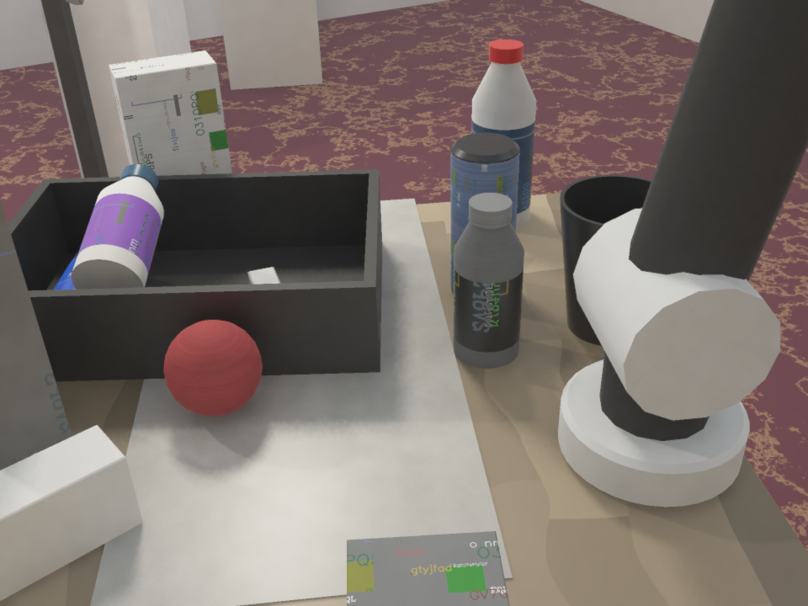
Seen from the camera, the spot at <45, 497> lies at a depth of 48.1 cm.
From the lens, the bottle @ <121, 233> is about 65.0 cm away.
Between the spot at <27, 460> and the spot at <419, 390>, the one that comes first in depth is the spot at <27, 460>.
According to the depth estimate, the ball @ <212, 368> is 57.8 cm from the camera.
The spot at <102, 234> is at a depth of 64.7 cm.
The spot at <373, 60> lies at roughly 349.9 cm from the camera.
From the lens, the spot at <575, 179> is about 251.6 cm away.
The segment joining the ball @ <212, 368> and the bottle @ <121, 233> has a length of 14.5 cm.
